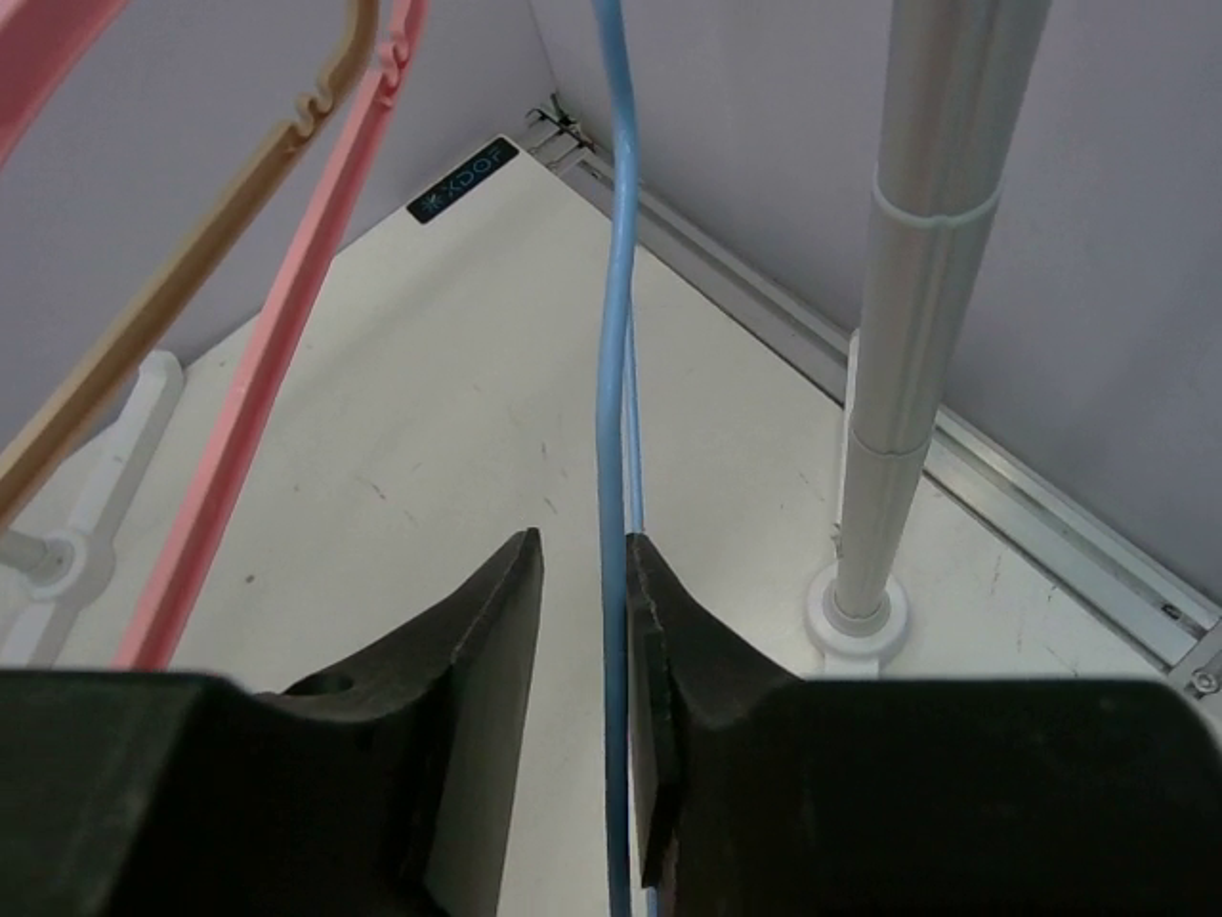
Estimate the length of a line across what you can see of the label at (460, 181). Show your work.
True size: about 10.9 cm
Edges: (415, 215), (511, 144)
Apparent size = sqrt((511 - 415)^2 + (215 - 144)^2) = 119 px
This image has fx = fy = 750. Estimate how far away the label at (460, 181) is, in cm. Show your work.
Depth = focal length * true size / apparent size = 750 * 10.9 / 119 = 68.7 cm
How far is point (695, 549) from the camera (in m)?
0.481
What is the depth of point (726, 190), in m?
0.568
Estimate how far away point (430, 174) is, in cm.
67.5
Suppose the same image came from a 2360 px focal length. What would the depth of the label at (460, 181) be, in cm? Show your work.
Depth = focal length * true size / apparent size = 2360 * 10.9 / 119 = 216.2 cm
